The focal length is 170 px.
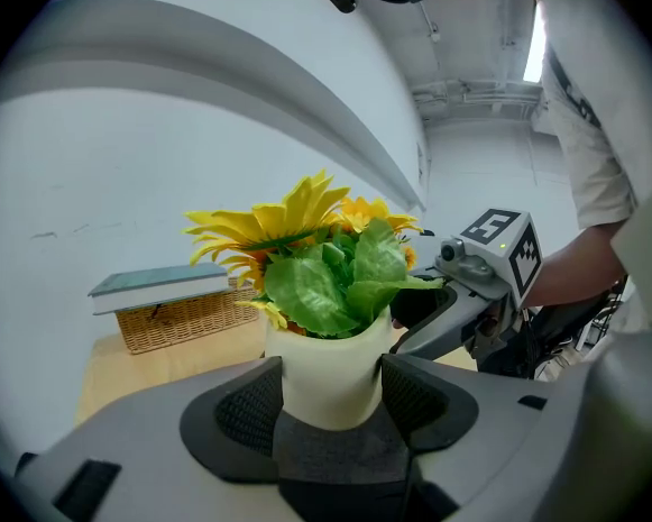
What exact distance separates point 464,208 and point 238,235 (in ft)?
10.574

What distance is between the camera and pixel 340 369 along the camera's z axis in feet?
0.258

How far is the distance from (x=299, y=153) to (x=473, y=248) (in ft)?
2.307

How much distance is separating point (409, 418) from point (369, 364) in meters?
0.035

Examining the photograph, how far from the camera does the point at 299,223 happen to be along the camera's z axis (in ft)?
0.319

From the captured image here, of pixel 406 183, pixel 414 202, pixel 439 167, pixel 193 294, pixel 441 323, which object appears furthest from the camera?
pixel 439 167

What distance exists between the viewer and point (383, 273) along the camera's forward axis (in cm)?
9.3

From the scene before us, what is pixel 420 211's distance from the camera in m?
2.438

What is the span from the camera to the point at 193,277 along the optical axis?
0.258 m

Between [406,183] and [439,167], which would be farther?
[439,167]

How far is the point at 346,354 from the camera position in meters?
0.079

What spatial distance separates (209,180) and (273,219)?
1.544 ft

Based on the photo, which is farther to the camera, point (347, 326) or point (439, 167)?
point (439, 167)

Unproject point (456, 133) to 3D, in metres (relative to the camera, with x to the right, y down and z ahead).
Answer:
(2.208, -2.279, 2.094)

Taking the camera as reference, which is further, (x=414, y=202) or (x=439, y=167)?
(x=439, y=167)

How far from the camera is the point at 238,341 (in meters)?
0.306

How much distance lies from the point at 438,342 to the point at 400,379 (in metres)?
0.060

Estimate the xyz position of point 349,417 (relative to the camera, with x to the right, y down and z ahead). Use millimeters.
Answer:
(15, 103, 85)

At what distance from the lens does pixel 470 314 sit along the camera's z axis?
103 mm

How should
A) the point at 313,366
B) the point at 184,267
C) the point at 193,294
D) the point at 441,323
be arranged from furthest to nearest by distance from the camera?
1. the point at 184,267
2. the point at 193,294
3. the point at 441,323
4. the point at 313,366

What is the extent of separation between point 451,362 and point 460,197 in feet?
9.996

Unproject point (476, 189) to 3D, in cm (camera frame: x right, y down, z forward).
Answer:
(238.1, -120.1, 205.1)

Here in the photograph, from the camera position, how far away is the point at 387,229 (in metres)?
0.100
